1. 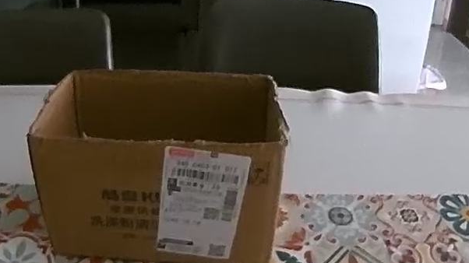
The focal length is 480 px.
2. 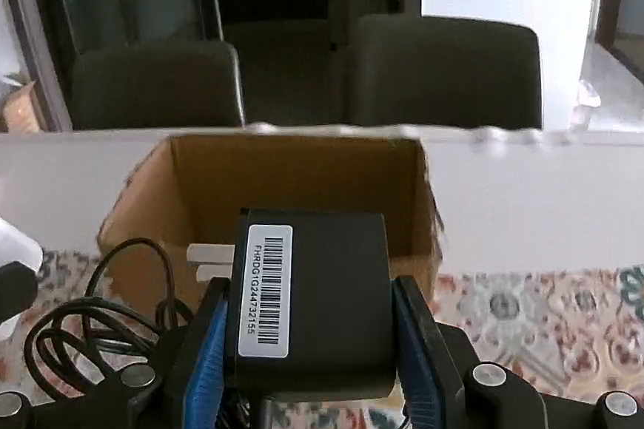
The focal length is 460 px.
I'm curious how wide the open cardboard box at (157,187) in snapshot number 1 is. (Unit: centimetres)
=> 23.6
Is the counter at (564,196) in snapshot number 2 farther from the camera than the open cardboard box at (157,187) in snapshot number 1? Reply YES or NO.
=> YES
